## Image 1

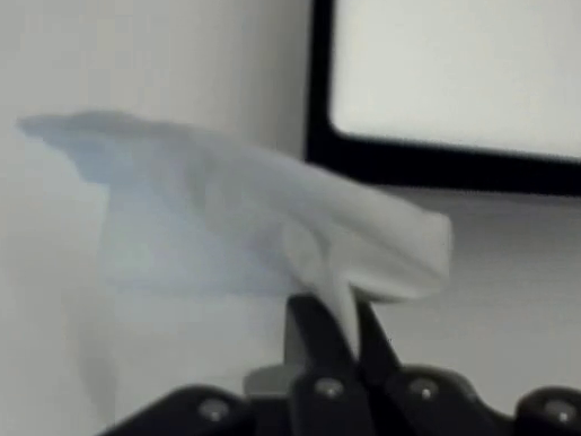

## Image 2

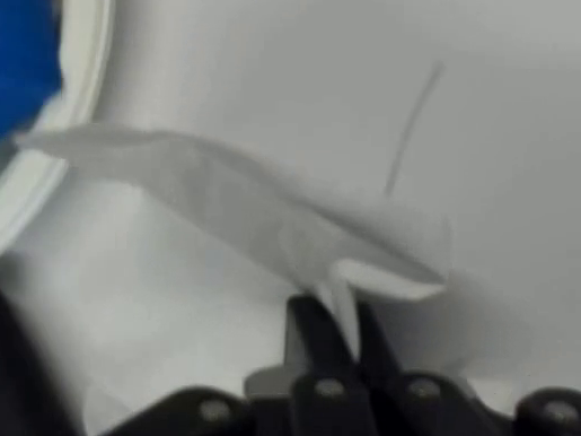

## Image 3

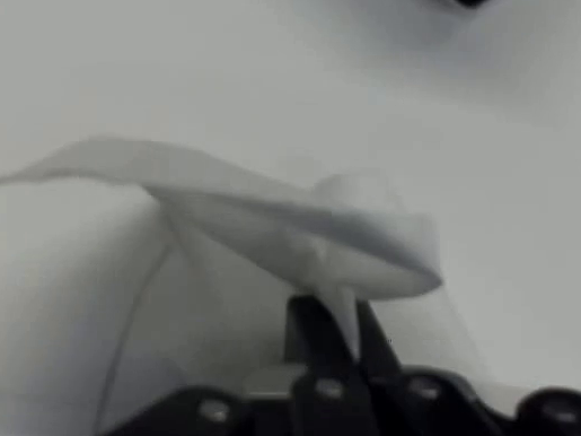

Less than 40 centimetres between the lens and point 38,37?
Yes
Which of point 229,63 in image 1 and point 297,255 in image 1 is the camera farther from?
Point 229,63 in image 1
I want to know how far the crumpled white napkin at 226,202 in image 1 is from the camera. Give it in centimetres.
Approx. 17.3 centimetres
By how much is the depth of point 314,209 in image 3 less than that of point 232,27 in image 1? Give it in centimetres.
8.1 centimetres
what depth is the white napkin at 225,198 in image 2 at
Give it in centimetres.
Approx. 17.2 centimetres
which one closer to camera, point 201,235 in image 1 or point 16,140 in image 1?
Point 201,235 in image 1
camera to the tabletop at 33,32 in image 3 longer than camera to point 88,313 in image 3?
Yes
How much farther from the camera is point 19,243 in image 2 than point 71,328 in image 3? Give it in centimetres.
3.7 centimetres
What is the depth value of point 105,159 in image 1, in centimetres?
Approx. 17.8 centimetres
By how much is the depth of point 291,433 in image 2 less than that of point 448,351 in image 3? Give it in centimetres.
8.4 centimetres
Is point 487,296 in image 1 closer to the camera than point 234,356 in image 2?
No
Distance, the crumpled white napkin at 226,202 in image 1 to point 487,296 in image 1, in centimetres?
Approx. 9.7 centimetres
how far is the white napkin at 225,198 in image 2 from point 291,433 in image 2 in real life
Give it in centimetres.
Approx. 6.7 centimetres
